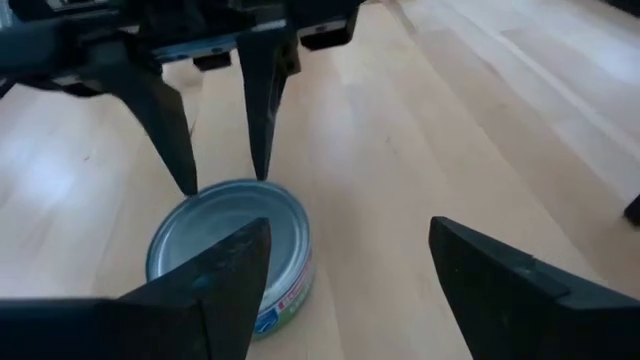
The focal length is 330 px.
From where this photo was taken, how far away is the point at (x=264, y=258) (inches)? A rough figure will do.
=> Approximately 4 inches.
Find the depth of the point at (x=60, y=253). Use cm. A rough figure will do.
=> Approximately 22 centimetres.
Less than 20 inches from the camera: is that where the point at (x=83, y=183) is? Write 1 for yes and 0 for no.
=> 1
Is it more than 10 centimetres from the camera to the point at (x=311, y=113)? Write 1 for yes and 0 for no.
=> 1
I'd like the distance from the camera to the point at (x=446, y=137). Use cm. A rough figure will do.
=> Approximately 25 centimetres.
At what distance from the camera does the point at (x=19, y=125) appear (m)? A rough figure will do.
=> Approximately 0.33 metres.
